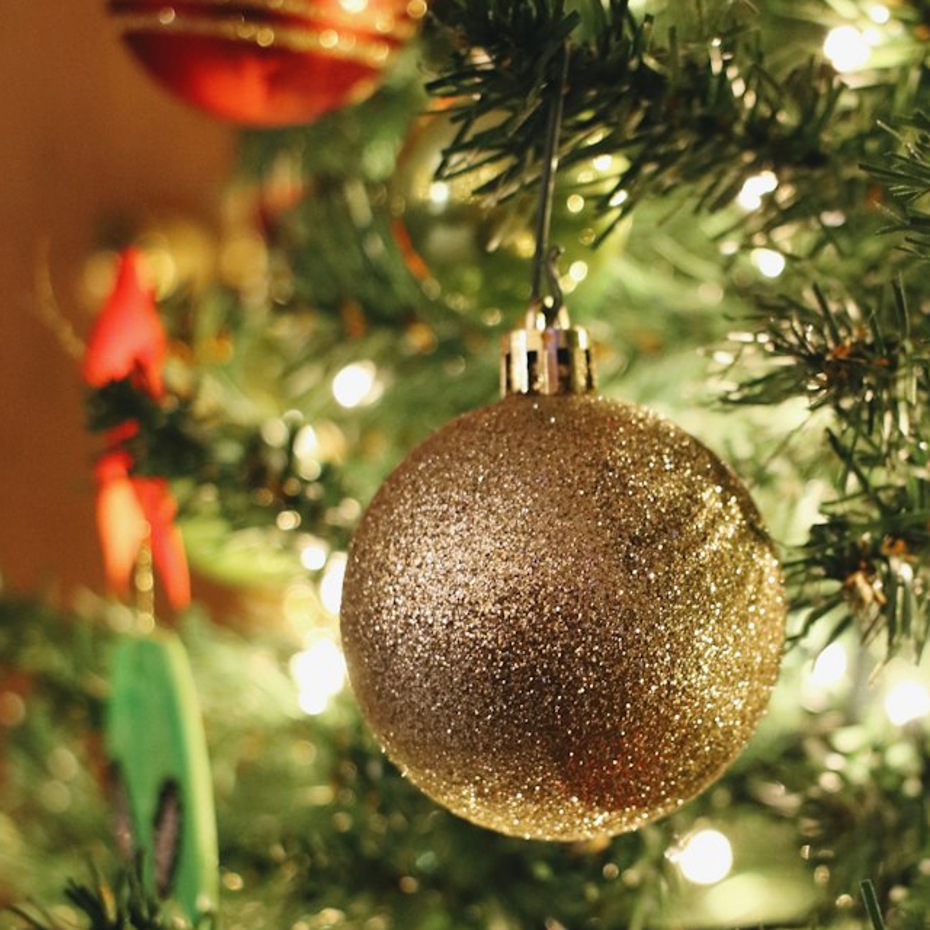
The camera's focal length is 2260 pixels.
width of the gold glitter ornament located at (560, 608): 6.0cm
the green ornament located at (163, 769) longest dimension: 5.2cm
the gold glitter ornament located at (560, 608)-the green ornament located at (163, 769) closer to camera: The gold glitter ornament
